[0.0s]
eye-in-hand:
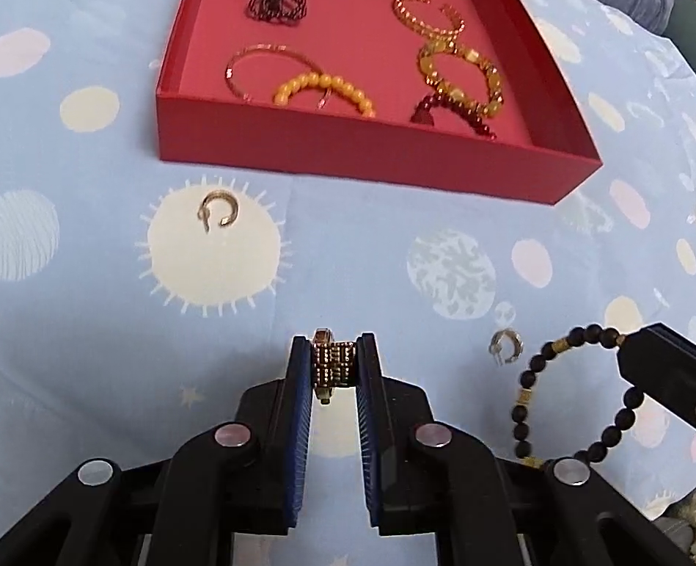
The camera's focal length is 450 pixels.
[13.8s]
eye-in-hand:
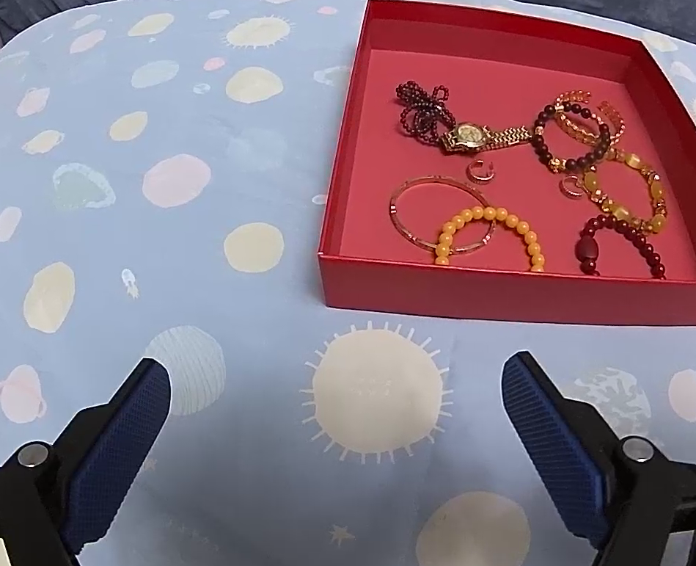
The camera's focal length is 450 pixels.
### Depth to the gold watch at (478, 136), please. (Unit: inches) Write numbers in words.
eleven inches

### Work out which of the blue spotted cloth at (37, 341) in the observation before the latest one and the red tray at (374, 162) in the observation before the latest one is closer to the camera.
the blue spotted cloth

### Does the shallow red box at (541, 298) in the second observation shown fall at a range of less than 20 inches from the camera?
yes

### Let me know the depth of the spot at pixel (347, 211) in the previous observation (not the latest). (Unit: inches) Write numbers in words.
nine inches

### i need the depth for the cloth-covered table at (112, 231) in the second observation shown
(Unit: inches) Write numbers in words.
ten inches

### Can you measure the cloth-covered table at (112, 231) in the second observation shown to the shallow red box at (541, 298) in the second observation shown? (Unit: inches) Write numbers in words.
ten inches

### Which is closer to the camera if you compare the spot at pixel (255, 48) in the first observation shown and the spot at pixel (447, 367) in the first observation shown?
the spot at pixel (447, 367) in the first observation shown

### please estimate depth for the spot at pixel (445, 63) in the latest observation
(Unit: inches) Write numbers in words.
thirteen inches

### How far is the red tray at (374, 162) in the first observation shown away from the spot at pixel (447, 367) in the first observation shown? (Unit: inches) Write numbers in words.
four inches

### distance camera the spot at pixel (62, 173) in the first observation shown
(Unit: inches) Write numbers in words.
seven inches

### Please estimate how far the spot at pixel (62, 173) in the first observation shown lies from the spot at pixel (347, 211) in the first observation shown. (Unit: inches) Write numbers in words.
six inches

